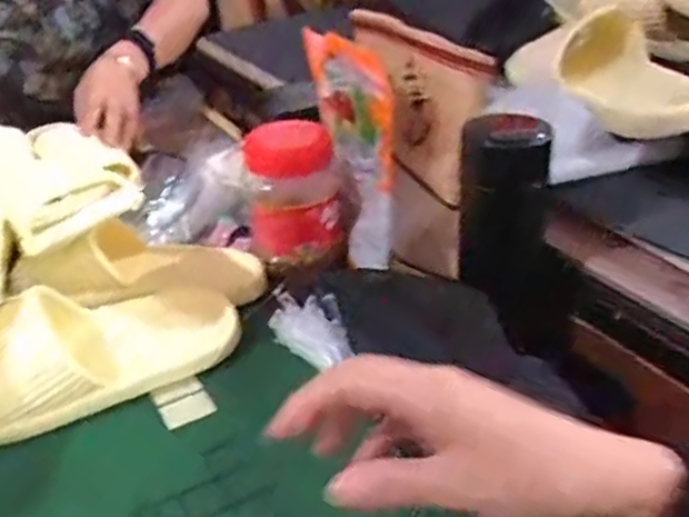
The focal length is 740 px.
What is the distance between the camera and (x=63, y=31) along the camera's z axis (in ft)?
3.470

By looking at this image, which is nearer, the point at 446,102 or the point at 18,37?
the point at 446,102

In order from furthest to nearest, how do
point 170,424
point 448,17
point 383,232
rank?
point 448,17, point 383,232, point 170,424

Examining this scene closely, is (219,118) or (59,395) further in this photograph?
(219,118)

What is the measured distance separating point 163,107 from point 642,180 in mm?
749

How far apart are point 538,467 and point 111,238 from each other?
47.6 centimetres

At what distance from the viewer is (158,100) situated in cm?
111.4

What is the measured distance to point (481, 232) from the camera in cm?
58.9

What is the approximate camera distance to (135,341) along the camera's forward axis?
0.600 m

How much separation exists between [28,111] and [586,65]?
784 mm

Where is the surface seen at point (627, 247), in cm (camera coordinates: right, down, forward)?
(20.5, -0.8, 54.4)

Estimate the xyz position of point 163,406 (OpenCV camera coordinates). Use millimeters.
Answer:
(-142, 116, 579)

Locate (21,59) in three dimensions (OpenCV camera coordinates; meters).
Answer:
(-0.467, -0.288, 1.040)

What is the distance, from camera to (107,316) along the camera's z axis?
61.1 cm

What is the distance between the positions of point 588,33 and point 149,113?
2.221 ft

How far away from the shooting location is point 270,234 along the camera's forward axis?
2.386 ft

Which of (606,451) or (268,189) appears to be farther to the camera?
(268,189)

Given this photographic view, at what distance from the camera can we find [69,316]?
1.936 ft

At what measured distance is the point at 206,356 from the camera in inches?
23.58

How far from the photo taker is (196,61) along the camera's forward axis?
106.1cm

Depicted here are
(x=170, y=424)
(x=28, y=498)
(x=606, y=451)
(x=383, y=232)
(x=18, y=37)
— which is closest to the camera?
(x=606, y=451)

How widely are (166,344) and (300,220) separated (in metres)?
0.182

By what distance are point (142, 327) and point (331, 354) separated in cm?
16.5
